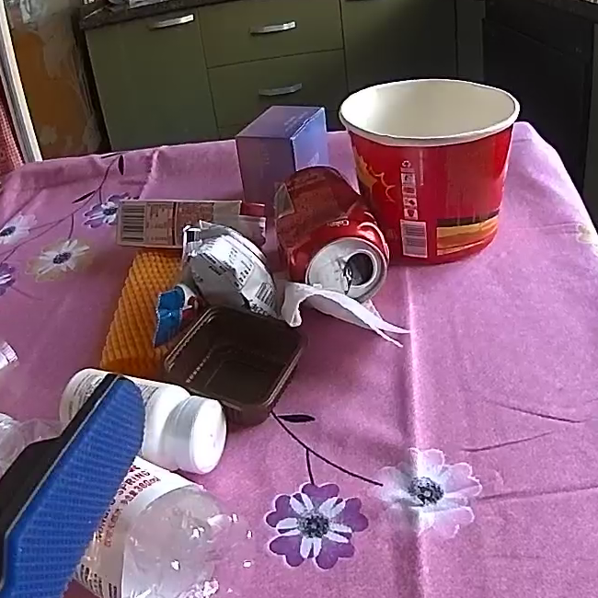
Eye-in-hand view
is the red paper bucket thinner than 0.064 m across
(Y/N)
N.
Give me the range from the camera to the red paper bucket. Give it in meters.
About 0.375 m.
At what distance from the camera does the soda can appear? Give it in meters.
About 0.362 m.
